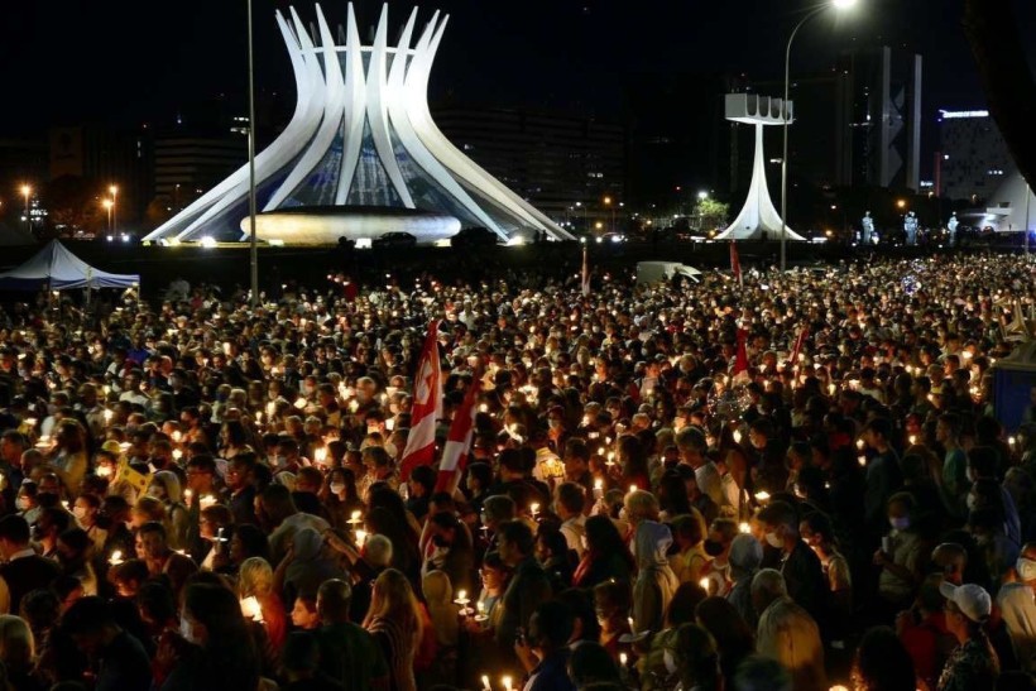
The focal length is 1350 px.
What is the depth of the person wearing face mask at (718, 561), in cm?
669.9
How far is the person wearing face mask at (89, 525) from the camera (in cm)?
752.7
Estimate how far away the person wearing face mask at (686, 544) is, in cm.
676.6
